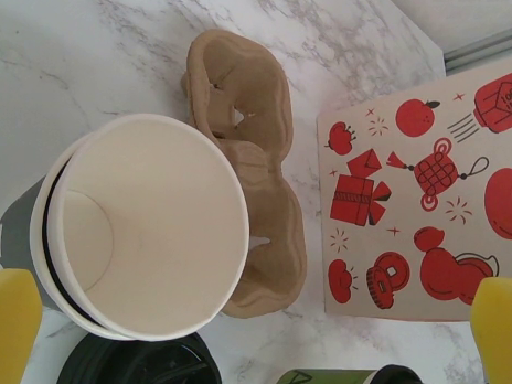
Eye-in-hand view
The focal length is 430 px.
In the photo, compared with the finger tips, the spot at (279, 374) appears lower.
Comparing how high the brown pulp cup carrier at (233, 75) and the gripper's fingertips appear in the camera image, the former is higher.
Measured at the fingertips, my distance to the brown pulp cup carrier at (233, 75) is 290 mm.
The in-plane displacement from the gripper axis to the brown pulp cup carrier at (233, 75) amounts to 22 mm left and 45 mm down.
